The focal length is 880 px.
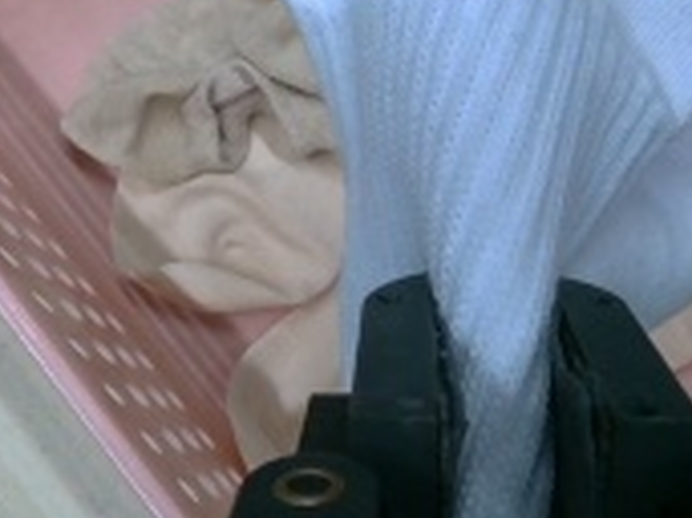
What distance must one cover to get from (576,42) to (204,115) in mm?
208

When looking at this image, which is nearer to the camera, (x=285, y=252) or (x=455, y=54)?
(x=455, y=54)

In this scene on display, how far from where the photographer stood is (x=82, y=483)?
28.1 centimetres

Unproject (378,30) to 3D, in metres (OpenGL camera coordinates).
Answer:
(0.004, 0.025, -0.097)

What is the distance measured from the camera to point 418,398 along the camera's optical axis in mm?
73

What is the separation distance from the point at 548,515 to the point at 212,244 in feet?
0.713

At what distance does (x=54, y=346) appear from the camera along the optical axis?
207mm

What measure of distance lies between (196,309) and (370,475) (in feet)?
0.710

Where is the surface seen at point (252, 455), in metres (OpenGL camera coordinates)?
(-0.027, -0.059, -0.261)

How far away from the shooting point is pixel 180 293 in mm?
278

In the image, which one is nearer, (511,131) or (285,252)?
(511,131)

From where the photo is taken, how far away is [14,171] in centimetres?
29.5

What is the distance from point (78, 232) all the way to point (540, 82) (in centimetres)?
23.5

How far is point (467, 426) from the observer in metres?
0.081

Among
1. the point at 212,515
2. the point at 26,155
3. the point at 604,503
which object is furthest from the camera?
the point at 26,155

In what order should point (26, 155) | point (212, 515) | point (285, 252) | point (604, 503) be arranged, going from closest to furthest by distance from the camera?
point (604, 503) < point (212, 515) < point (285, 252) < point (26, 155)

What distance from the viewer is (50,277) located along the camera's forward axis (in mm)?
244

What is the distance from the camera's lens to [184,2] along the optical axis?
0.999 ft

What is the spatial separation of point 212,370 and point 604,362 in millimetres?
217

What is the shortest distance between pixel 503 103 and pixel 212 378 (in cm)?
21.1

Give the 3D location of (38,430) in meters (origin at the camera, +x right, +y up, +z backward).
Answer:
(-0.098, -0.055, -0.286)

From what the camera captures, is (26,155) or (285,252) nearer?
(285,252)

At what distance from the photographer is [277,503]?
0.065 meters
